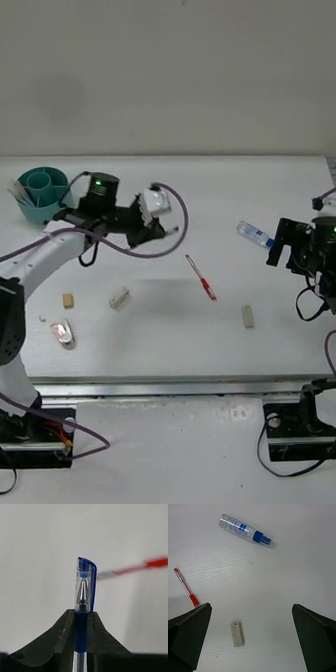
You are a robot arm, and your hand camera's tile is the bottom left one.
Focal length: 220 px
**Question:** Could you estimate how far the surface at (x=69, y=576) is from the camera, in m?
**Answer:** 0.323

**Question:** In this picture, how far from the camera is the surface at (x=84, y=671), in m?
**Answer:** 0.147

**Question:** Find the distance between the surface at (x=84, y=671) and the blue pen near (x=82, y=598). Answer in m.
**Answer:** 0.051

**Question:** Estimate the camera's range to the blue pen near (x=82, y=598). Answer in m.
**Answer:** 0.136

